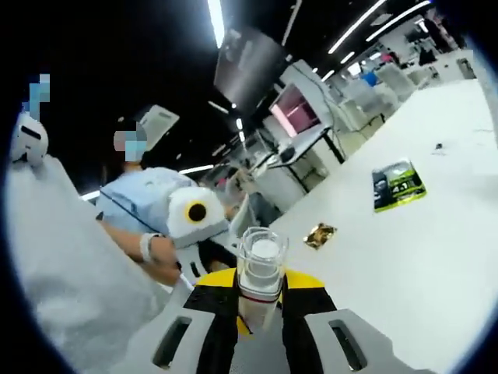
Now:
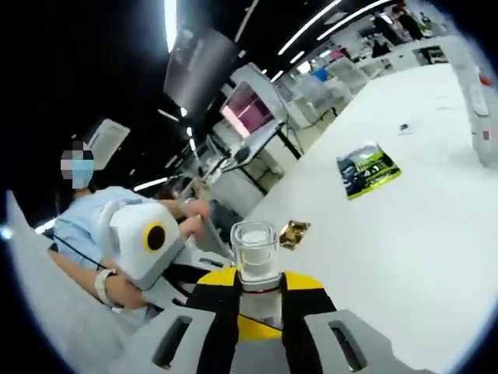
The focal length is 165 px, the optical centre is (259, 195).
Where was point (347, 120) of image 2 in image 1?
[387, 133]
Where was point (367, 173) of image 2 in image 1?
[396, 189]
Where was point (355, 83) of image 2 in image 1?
[403, 91]
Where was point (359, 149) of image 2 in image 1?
[394, 164]
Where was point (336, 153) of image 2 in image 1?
[373, 165]
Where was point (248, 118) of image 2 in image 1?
[296, 118]
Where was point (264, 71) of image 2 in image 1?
[315, 69]
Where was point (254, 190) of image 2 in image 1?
[297, 188]
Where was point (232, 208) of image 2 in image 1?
[274, 203]
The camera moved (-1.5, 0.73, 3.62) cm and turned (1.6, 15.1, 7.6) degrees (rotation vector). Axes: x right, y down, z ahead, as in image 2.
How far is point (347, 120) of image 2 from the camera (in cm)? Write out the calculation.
Same point in image 1: (387, 133)
Lens distortion: too large to triangulate
Estimated depth ≈ 50.9 cm
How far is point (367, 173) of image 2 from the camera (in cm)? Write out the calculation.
Same point in image 1: (396, 189)
Lens distortion: too large to triangulate
Estimated depth ≈ 26.8 cm
